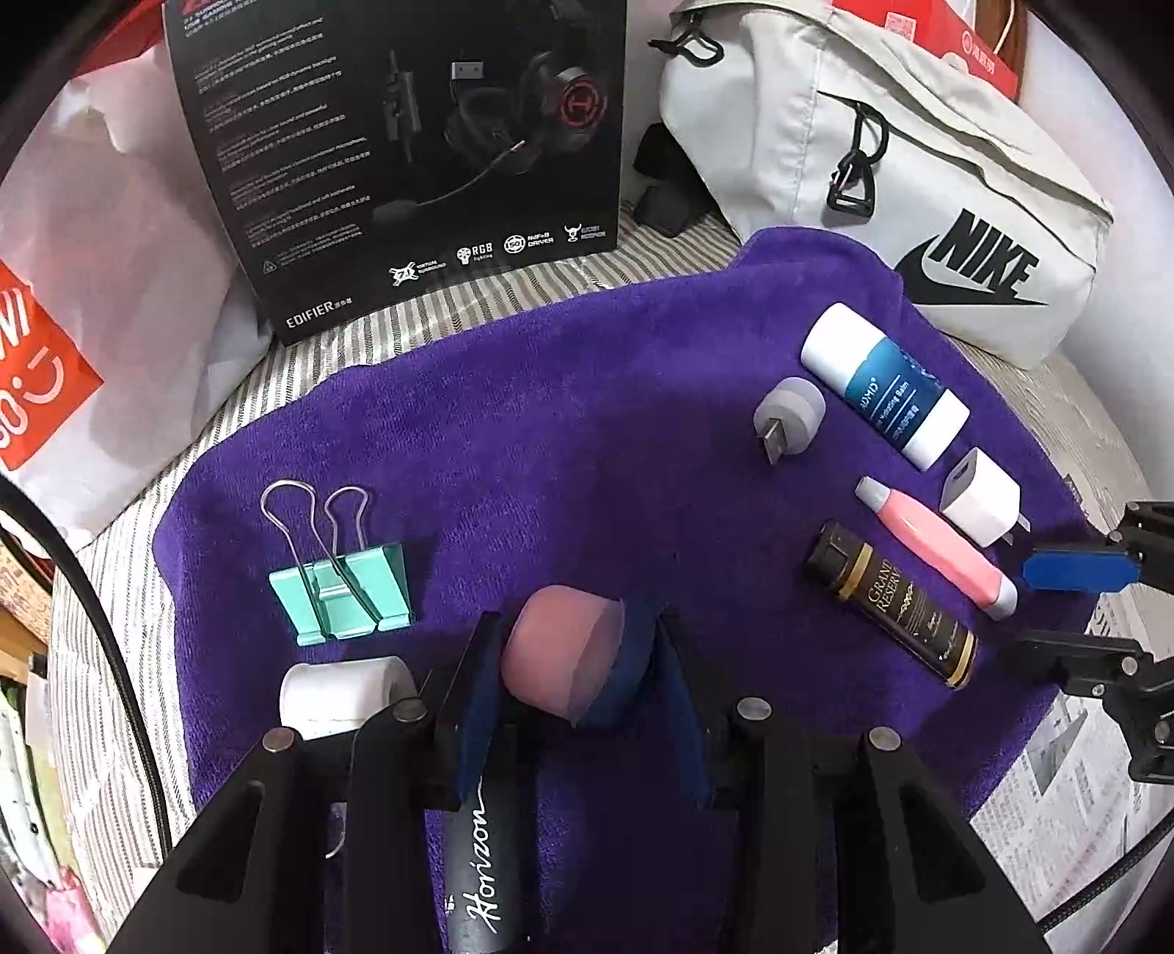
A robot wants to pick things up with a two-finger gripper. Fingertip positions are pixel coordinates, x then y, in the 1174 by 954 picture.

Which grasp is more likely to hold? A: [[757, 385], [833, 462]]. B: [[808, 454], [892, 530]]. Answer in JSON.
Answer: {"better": "A", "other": "finger_hits_object"}

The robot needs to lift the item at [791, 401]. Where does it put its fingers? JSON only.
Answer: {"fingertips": [[737, 397], [825, 470]]}

